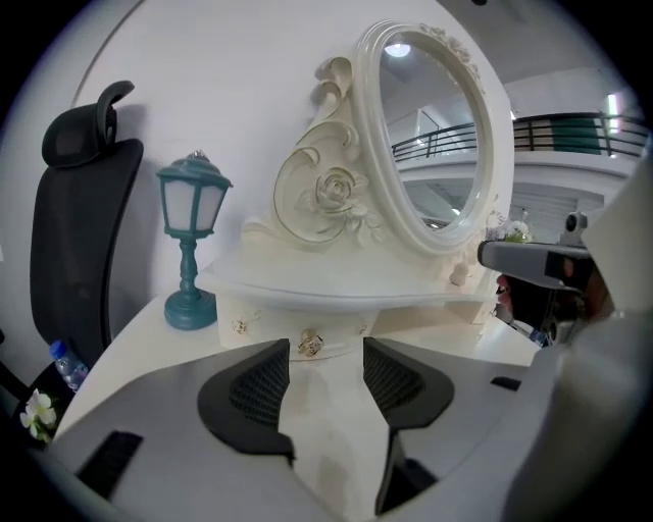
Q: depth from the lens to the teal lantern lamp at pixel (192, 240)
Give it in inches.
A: The camera is 5 inches from the teal lantern lamp at pixel (192, 240).
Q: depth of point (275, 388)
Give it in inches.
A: The camera is 3 inches from point (275, 388).
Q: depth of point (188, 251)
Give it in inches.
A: The camera is 5 inches from point (188, 251).
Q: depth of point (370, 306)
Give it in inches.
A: The camera is 5 inches from point (370, 306).
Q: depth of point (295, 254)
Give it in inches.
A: The camera is 9 inches from point (295, 254).
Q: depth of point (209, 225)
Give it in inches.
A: The camera is 5 inches from point (209, 225).
